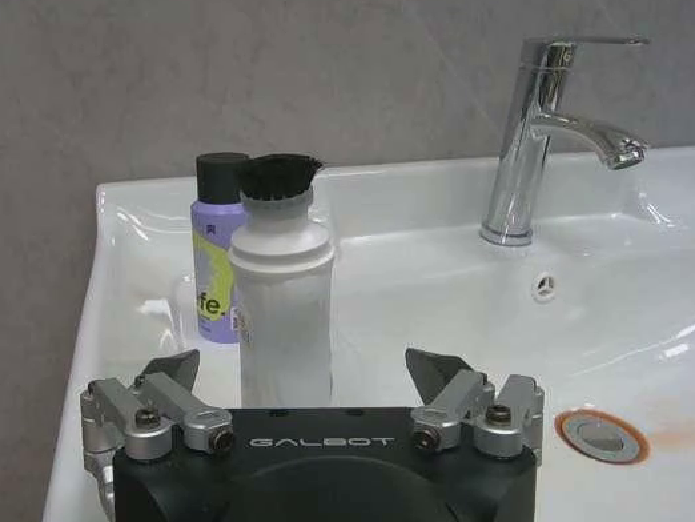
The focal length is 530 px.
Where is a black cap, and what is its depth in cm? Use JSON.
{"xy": [217, 183], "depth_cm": 31.7}
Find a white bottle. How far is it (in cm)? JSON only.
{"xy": [282, 252], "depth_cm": 18.8}
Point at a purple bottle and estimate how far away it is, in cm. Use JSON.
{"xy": [217, 212], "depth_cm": 31.9}
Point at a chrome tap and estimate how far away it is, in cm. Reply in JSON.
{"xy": [534, 119], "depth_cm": 46.7}
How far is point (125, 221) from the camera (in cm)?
44.6
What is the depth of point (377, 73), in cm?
50.9
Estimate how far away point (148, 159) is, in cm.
48.1
